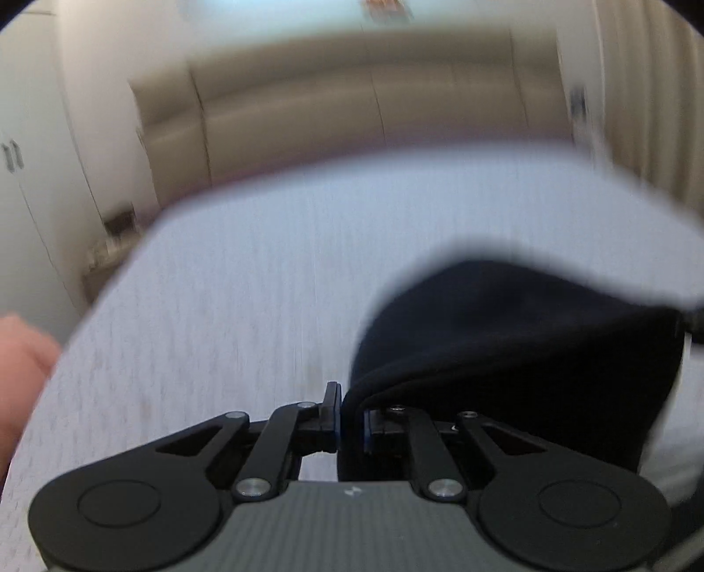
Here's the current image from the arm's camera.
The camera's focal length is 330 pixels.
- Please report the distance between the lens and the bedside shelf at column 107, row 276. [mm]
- It's roughly 1080 mm from the lens.
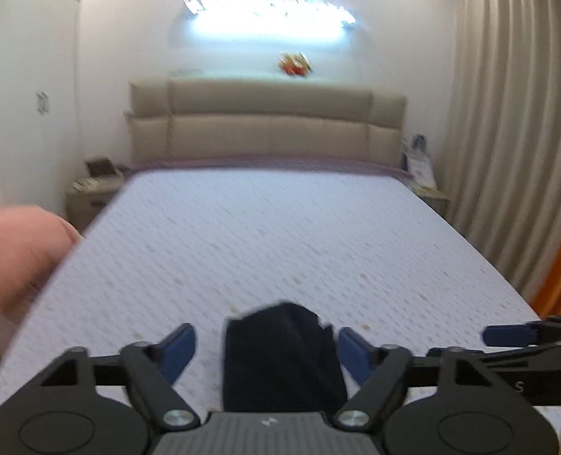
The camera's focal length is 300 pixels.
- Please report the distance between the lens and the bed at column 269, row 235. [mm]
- It's roughly 1135 mm from the lens.
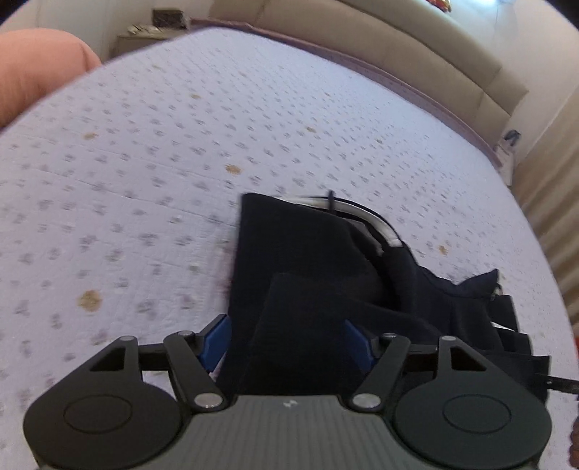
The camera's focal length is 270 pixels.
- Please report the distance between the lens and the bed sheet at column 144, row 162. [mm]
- It's roughly 280 mm from the lens.
